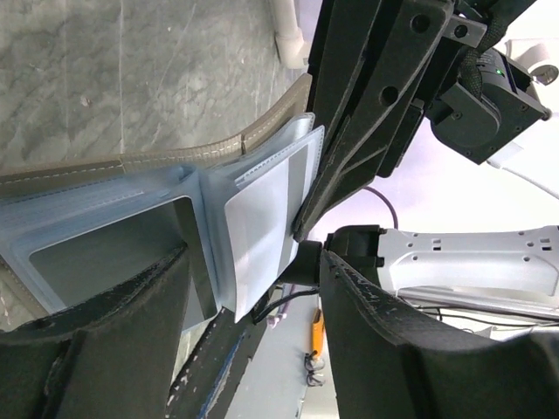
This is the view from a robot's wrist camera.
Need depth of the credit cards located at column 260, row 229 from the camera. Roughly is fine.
Depth: 16 centimeters.
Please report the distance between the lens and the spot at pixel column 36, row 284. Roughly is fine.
About 12 centimeters.
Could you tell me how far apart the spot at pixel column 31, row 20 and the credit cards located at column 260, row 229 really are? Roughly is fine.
Straight line: 13 centimeters.
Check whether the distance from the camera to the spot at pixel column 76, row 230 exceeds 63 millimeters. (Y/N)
Y.
